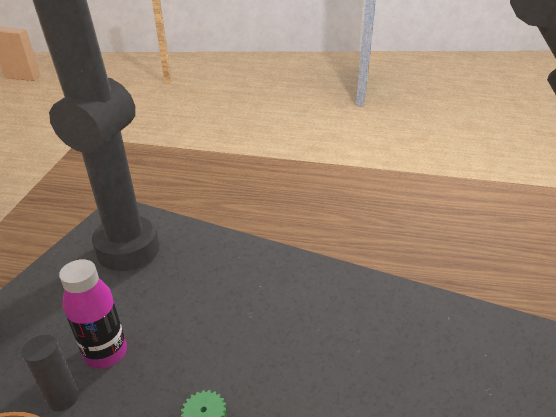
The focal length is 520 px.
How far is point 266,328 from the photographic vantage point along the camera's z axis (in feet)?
1.906

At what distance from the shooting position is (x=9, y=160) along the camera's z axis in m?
2.391

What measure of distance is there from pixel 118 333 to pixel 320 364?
0.206 metres

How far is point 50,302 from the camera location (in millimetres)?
619

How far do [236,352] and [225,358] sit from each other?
13 mm

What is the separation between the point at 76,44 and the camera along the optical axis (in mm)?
502

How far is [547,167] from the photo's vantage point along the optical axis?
234.4 cm

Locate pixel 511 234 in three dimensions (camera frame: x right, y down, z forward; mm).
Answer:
(328, 37, 702)

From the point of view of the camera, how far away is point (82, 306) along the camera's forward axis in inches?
19.47

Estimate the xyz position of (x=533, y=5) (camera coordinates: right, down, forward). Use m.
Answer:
(0.210, -0.167, 0.411)

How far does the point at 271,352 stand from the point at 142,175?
0.388 metres

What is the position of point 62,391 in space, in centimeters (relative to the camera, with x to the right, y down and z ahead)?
(-19.4, 16.7, 49.7)

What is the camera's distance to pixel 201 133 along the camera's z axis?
2.582 metres

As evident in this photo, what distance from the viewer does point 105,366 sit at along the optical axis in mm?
546

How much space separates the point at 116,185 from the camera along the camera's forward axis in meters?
0.598
